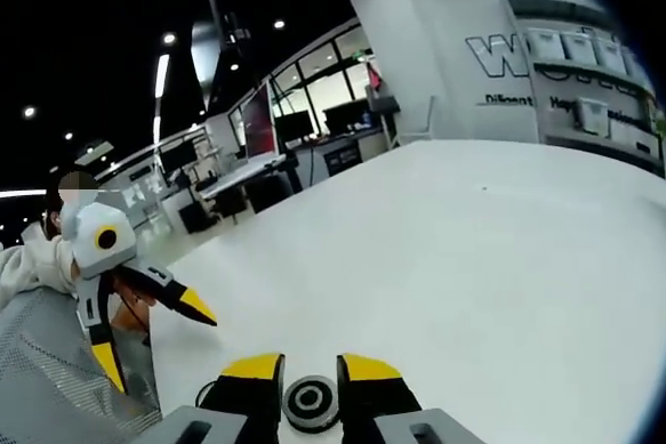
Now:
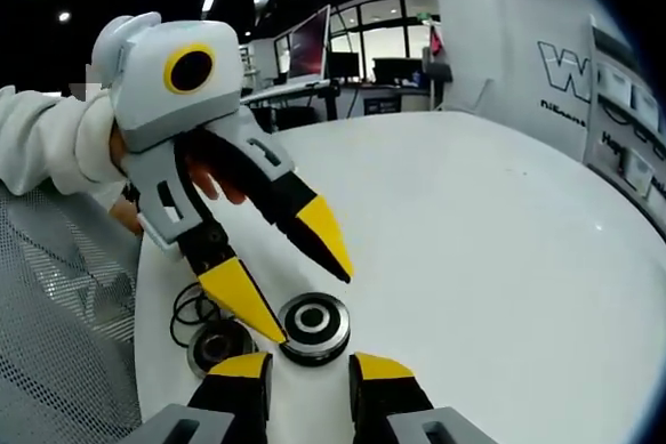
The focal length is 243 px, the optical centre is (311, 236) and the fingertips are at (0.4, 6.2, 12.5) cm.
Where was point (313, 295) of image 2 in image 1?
[307, 379]
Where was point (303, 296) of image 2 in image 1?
[299, 381]
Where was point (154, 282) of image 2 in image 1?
[173, 374]
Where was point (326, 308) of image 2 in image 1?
[319, 389]
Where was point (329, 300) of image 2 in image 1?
[320, 381]
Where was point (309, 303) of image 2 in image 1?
[305, 386]
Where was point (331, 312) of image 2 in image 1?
[324, 391]
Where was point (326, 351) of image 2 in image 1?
[323, 422]
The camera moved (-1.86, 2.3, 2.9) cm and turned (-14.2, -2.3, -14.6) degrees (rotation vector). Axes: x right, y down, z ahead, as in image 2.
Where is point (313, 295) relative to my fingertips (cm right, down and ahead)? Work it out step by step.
Same point in image 1: (307, 379)
Lens distortion: too large to triangulate
Depth by eye ≈ 14.3 cm
Right of the camera = (x − centre x) × depth ÷ focal length = (313 − 311) × 14.3 ÷ 243 = 0.1 cm
Down from the camera = (y − centre y) × depth ÷ focal length = (295 − 236) × 14.3 ÷ 243 = 3.5 cm
Offset = (right, down, depth) − fingertips = (0.1, 3.5, 14.3) − (0.4, 6.2, 12.5) = (-0.3, -2.7, 1.8) cm
Would the fingertips close on that exact spot? no
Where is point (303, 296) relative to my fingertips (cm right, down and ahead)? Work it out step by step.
Same point in image 1: (299, 381)
Lens distortion: too large to triangulate
Depth by eye ≈ 14.3 cm
Right of the camera = (x − centre x) × depth ÷ focal length = (303 − 311) × 14.3 ÷ 243 = -0.5 cm
Down from the camera = (y − centre y) × depth ÷ focal length = (296 − 236) × 14.3 ÷ 243 = 3.5 cm
Offset = (right, down, depth) − fingertips = (-0.5, 3.5, 14.3) − (0.4, 6.2, 12.5) = (-0.9, -2.7, 1.8) cm
Would the fingertips close on that exact spot? no
